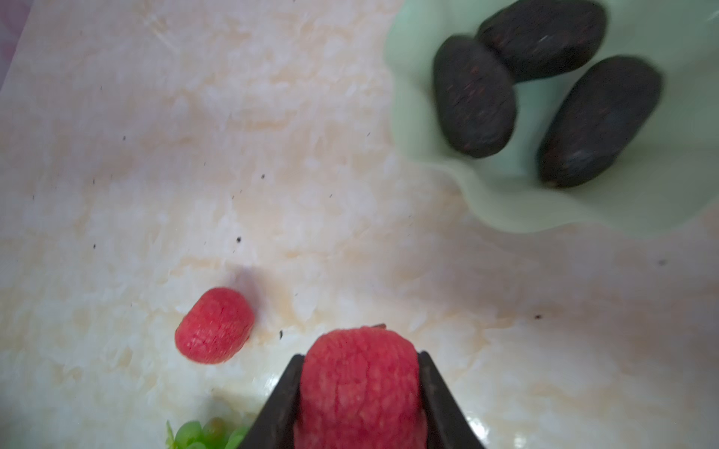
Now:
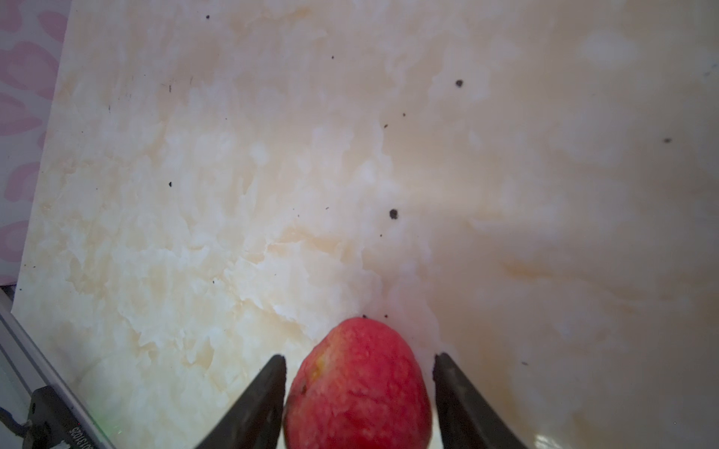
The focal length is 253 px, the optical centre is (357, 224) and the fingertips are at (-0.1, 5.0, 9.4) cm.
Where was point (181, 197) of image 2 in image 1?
[104, 253]
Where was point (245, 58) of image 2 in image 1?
[151, 163]
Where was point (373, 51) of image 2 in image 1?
[224, 162]
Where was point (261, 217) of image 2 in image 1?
[165, 255]
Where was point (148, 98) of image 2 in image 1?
[74, 189]
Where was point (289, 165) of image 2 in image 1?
[182, 222]
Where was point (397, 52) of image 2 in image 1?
[235, 162]
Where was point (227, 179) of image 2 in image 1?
[140, 236]
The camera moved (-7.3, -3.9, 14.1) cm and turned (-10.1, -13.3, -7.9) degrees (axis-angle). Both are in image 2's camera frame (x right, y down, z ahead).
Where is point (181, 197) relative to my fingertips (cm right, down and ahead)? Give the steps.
Match in image 1: (104, 253)
Lens distortion: small, but non-square pixels can throw off triangulation
Depth by eye ≈ 19.3 cm
Right of the camera ≈ -13.4 cm
Down from the camera ≈ -1.9 cm
From the fingertips = (right, down, depth) - fingertips = (-13.4, -1.9, 19.3) - (-0.1, 5.0, 9.4) = (-13.3, -6.9, 9.9) cm
Between the fingers? no
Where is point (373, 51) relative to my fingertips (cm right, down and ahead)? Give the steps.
Match in image 1: (224, 162)
Lens distortion: small
With the camera's turn undone = (224, 162) rotated by (10.1, 13.3, 7.9) degrees = (298, 106)
Parallax in x = 298 - 373 = -75 px
Pixels from centre = 298 - 357 = -59 px
Depth = (focal length × move right - pixels from centre × move ahead) / parallax = (253 × (-7.3) - (-59) × 14.1) / (-75) = (-1846.9 - (-831.9)) / (-75) = -1015 / (-75) = 13.5 cm
Right of the camera ≈ 0.9 cm
Down from the camera ≈ -8.6 cm
From the fingertips = (right, down, depth) - fingertips = (0.9, -8.6, 13.5) - (-0.1, 5.0, 9.4) = (1.0, -13.6, 4.1) cm
Between the fingers? no
